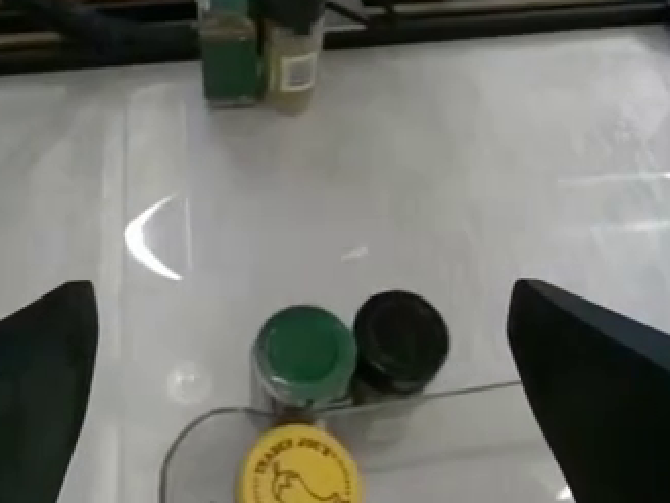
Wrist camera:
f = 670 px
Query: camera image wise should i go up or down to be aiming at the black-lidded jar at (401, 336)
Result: down
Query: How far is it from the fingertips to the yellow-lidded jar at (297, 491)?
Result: 0.168 metres
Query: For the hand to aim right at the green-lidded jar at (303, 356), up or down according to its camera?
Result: down
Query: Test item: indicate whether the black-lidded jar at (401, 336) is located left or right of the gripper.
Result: right
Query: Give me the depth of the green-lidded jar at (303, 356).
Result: 0.292 metres
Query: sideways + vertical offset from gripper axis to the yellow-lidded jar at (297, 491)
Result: right: 0.005 metres, down: 0.133 metres
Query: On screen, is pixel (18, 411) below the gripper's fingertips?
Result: yes
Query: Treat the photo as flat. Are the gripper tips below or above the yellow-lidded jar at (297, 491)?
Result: above
